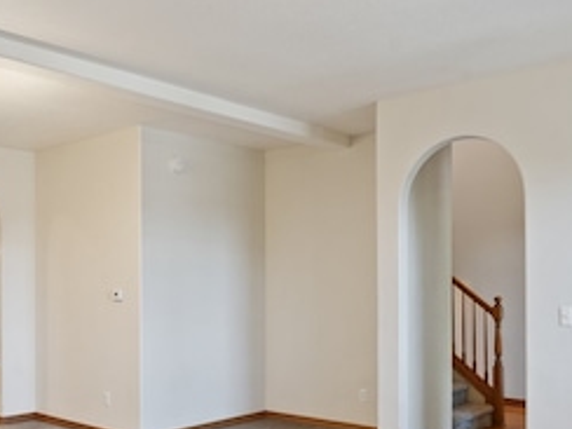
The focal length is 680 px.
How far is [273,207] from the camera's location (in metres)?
7.05

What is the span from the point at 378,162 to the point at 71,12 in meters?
2.51

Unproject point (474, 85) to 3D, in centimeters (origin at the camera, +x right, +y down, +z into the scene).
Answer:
(125, -84, 489)

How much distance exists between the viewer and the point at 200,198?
6.41 m

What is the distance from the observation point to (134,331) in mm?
5736

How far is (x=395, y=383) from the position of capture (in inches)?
199

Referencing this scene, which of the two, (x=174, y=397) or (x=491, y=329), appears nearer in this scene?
(x=174, y=397)

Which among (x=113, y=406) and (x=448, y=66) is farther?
(x=113, y=406)

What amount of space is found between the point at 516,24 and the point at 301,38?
1.15 metres

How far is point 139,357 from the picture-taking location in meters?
5.67

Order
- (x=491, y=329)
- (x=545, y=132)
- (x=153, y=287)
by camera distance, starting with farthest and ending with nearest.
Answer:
(x=491, y=329)
(x=153, y=287)
(x=545, y=132)

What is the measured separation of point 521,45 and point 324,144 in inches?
92.9

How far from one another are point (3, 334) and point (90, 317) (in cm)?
103

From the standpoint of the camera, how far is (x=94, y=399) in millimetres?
6047

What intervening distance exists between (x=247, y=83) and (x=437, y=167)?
6.25ft

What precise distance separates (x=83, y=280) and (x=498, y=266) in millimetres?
4498

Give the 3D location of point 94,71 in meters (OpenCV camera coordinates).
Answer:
(-1.20, -0.87, 4.28)

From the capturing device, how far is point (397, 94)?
5182mm

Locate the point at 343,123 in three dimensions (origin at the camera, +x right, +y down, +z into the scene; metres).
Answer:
(0.46, -0.75, 6.06)

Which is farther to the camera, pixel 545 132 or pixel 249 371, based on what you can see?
pixel 249 371

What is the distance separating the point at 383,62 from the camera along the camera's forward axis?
14.7ft

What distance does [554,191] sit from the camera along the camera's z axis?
452cm

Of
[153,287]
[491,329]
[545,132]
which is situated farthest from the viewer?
[491,329]
